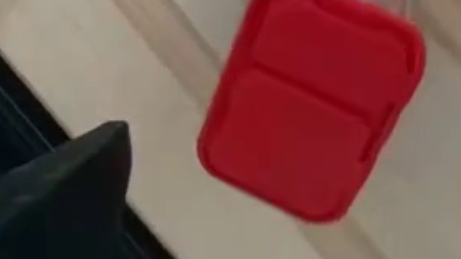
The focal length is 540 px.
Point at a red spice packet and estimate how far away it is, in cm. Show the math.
Pixel: (311, 94)
Endpoints: (235, 37), (396, 117)
Apparent size = √((396 - 235)² + (117 - 37)²) = 180 px
Physical size ≈ 4.6 cm
Depth = focal length · physical size / apparent size = 540 · 4.6 / 180 = 13.8 cm
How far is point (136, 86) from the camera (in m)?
0.250
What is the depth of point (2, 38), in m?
0.260
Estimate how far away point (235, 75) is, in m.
0.144
